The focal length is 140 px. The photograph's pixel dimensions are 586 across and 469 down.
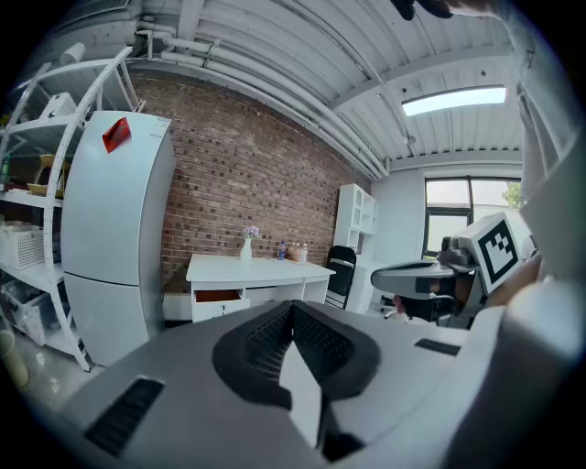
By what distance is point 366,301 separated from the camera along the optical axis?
1696 millimetres

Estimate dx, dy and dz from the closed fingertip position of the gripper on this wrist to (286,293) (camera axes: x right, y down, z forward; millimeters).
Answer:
(-70, 545, 1194)

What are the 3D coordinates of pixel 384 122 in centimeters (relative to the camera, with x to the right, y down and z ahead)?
(142.5, -173.0, 156.8)

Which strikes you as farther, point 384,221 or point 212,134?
point 384,221

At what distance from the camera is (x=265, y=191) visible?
144.1 cm

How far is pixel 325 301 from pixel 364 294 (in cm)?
58.5

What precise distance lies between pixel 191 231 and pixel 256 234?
1.922 ft

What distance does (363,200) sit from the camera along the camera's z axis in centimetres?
208.5

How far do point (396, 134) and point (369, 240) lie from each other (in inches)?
79.71

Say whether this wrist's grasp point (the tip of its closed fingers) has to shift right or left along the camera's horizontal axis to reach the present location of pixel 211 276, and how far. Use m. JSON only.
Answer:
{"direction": "left", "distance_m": 0.472}

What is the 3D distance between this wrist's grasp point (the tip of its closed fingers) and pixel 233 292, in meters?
0.98

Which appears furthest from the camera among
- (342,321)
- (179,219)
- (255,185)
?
(255,185)

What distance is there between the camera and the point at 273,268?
44.01 inches

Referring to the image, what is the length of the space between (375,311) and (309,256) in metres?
1.45

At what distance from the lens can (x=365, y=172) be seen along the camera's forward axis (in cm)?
263.4

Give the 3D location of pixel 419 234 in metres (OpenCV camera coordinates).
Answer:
(2.335, 0.030, 2.010)

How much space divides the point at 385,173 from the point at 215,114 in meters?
2.94

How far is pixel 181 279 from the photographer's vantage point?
1.02 metres

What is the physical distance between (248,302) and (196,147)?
136.6 cm

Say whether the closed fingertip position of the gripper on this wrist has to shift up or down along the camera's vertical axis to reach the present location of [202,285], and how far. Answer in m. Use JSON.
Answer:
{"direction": "down", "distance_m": 0.243}

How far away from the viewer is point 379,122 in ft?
5.26

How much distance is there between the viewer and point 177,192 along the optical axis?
37.66 inches

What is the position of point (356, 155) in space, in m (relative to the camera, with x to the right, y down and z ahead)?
(1.089, -1.327, 2.045)

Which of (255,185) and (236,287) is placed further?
(255,185)

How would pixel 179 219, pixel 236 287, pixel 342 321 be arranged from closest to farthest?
pixel 342 321
pixel 236 287
pixel 179 219

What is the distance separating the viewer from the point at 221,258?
1.12 meters

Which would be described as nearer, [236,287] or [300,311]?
[300,311]
